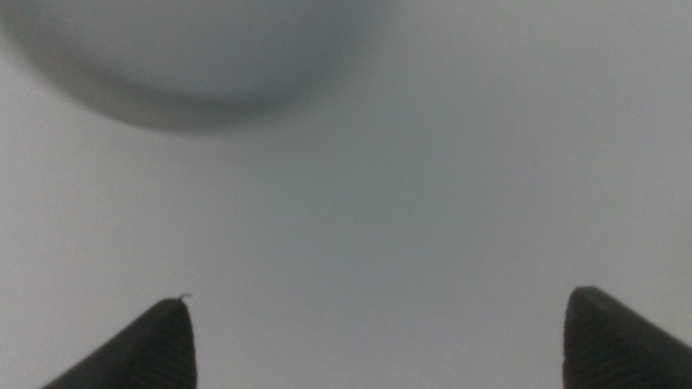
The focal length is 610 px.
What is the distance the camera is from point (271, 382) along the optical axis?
0.27 m

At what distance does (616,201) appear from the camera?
288 mm

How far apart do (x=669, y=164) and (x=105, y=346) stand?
0.910 feet

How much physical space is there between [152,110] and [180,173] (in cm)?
3.1

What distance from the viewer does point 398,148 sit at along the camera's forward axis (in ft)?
0.93

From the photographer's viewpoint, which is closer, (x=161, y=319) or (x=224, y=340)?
(x=161, y=319)

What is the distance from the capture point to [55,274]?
0.889 ft

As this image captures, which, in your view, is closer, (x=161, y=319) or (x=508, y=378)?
(x=161, y=319)

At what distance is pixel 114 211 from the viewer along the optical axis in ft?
0.90

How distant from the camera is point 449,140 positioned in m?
0.29

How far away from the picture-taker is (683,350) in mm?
89

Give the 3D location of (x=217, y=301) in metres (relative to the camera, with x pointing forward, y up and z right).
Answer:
(0.275, -0.048, -0.057)

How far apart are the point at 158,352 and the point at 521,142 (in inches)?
8.87

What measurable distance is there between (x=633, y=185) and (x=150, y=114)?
0.753ft

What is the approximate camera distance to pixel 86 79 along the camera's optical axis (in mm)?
277

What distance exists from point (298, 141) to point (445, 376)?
127mm

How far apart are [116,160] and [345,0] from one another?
5.06 inches

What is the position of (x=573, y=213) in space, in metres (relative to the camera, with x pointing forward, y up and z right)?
(0.287, -0.009, 0.108)

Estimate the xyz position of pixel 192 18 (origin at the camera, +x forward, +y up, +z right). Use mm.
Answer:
(282, 81, -71)

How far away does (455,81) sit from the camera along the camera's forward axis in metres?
0.29

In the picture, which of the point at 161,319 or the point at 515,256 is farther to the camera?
the point at 515,256
